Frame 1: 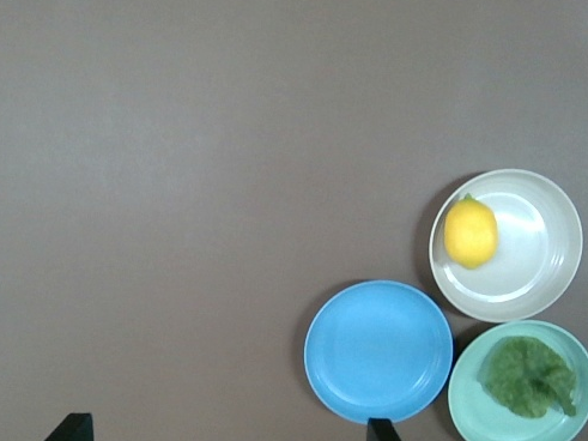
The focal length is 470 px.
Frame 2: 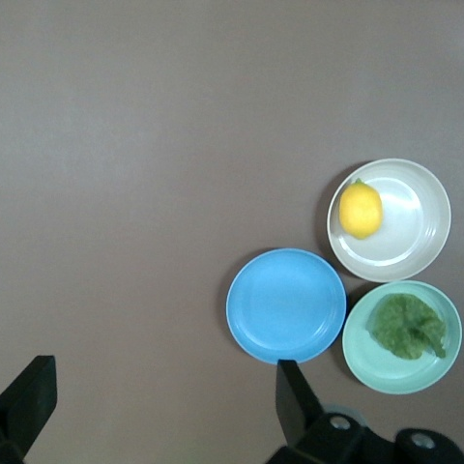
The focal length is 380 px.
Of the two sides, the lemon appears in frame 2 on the right.
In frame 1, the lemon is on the right.
